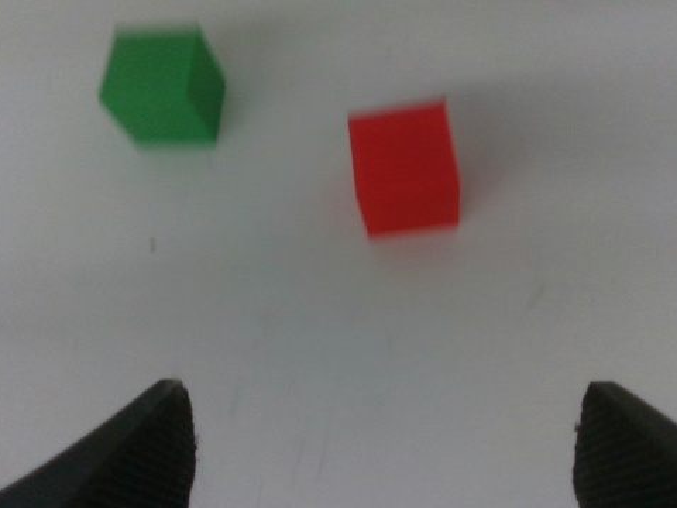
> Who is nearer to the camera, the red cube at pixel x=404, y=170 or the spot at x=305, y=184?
Looks like the red cube at pixel x=404, y=170.
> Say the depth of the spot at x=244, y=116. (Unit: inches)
Its depth is about 15.4 inches.
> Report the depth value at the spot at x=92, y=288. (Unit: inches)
Roughly 14.1 inches from the viewpoint.
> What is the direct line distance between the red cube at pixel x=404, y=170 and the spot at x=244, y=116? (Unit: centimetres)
Roughly 13.6 centimetres in a straight line.
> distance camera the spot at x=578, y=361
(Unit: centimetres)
30.3 centimetres.
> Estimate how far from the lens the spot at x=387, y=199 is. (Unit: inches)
Close to 11.8 inches.
